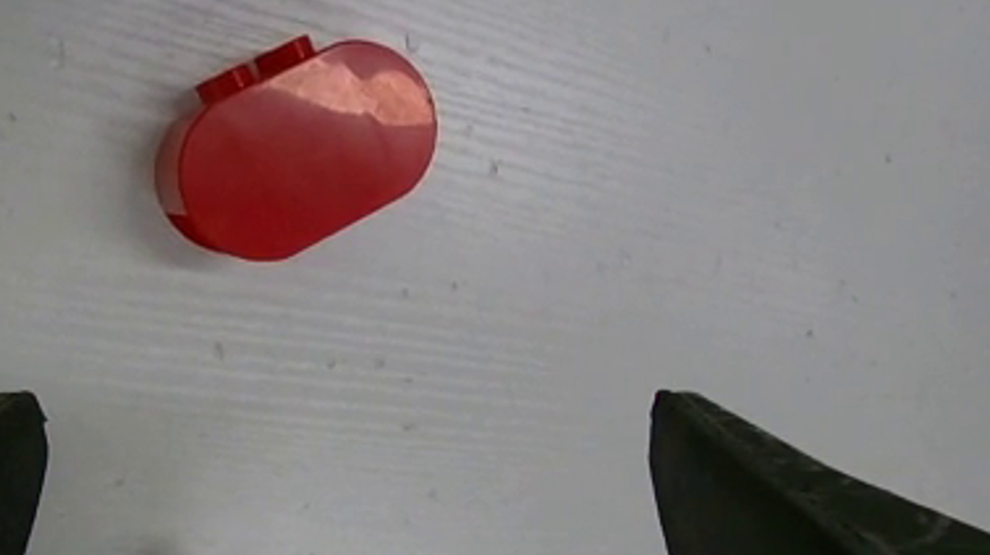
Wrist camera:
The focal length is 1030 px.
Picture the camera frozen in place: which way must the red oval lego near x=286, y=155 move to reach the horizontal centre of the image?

right

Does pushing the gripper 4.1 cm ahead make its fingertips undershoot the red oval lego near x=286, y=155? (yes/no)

yes

